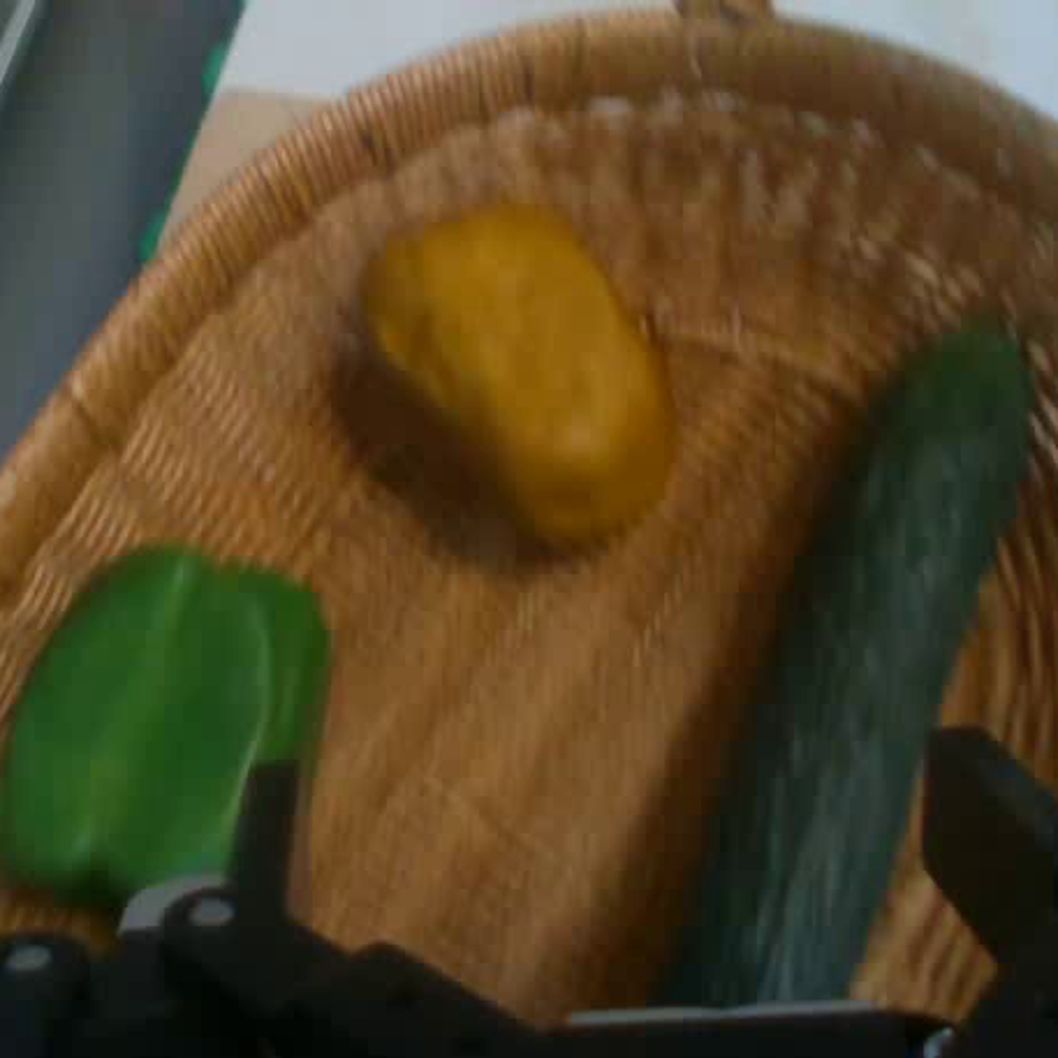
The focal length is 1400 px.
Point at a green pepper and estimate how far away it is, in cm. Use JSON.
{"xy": [153, 721], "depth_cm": 30.2}
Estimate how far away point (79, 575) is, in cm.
33.5
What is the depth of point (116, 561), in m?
0.33
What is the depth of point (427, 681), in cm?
34.4
